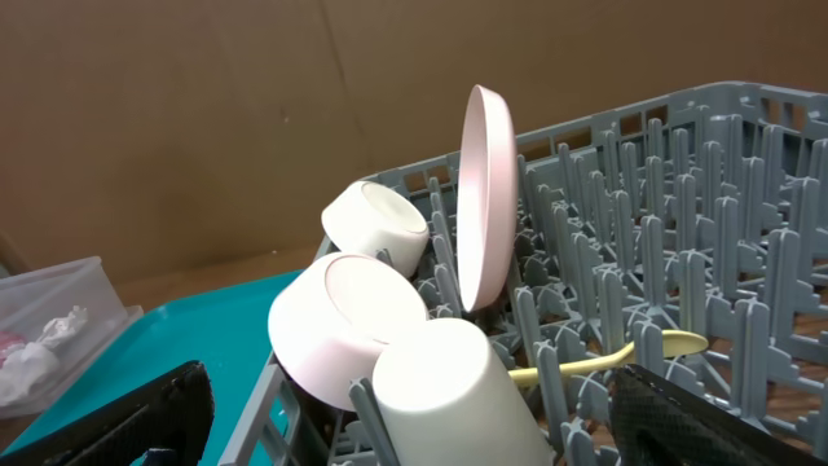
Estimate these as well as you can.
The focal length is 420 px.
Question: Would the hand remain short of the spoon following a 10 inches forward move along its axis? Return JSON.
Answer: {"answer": false}

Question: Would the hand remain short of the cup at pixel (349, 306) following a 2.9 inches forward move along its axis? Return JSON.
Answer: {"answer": true}

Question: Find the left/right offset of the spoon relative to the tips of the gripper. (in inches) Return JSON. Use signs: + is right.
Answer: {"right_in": 7.1}

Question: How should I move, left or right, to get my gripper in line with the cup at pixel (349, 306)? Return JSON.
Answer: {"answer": "left"}

